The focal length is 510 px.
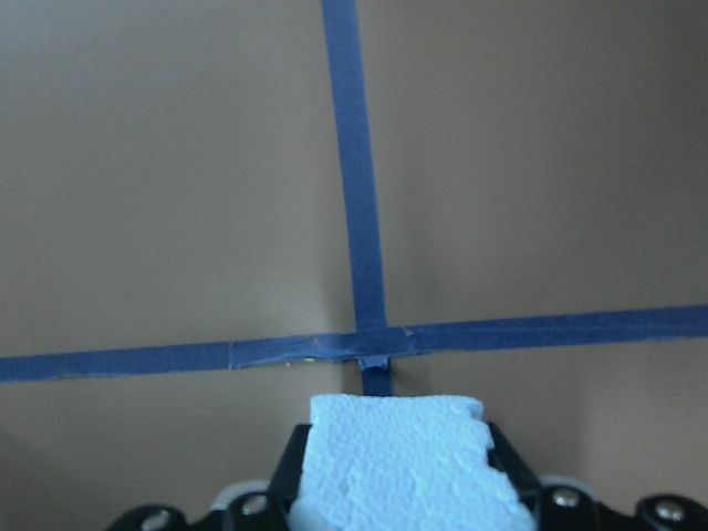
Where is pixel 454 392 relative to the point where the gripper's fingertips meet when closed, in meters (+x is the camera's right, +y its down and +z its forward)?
(0.019, -0.018, 0.006)

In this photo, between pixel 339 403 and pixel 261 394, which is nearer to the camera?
pixel 339 403

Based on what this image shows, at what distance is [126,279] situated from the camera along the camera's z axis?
0.580 feet

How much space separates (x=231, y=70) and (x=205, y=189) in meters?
0.039

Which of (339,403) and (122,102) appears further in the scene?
(122,102)

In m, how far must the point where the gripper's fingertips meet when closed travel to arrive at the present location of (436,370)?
0.029

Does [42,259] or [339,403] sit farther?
[42,259]

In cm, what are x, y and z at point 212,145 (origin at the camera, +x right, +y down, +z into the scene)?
(-4.8, -3.7, 16.4)

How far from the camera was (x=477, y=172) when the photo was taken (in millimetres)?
153

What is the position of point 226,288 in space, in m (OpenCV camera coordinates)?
(-0.045, 0.009, 0.172)

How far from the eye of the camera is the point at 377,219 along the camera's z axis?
160mm

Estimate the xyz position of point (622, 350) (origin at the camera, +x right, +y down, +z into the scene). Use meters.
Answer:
(0.080, 0.027, 0.155)

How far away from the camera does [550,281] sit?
156 mm

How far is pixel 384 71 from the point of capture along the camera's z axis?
153 millimetres

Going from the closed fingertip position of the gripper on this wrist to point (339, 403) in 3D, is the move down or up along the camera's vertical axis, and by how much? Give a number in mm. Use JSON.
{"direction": "up", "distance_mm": 20}

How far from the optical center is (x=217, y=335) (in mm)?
175

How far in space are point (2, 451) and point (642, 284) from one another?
23.6 centimetres

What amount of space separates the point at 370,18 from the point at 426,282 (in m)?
0.081

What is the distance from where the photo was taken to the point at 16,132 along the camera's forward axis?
17.4 cm

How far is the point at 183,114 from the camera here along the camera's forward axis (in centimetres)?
16.4

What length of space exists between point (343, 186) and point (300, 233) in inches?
0.82

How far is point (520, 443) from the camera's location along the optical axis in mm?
165

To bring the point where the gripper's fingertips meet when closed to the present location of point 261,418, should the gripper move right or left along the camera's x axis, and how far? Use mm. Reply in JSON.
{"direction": "left", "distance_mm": 45}

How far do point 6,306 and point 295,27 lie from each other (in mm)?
144

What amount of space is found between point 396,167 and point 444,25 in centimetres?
4.3
